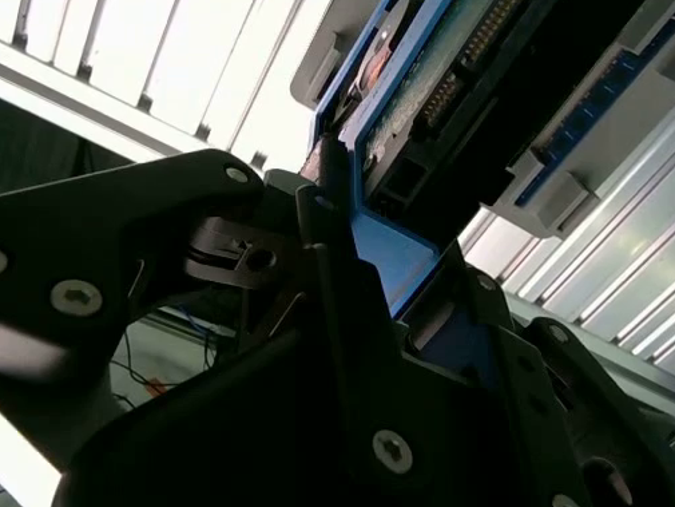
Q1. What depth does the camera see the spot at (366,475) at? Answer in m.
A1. roughly 0.063m

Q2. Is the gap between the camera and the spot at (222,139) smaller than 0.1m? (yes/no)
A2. no

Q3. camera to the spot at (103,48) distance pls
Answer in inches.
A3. roughly 12.3in

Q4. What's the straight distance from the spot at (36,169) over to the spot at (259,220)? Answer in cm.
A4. roughly 135.7cm

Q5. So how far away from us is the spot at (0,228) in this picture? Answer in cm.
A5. roughly 7.4cm

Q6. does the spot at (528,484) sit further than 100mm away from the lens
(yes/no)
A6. no

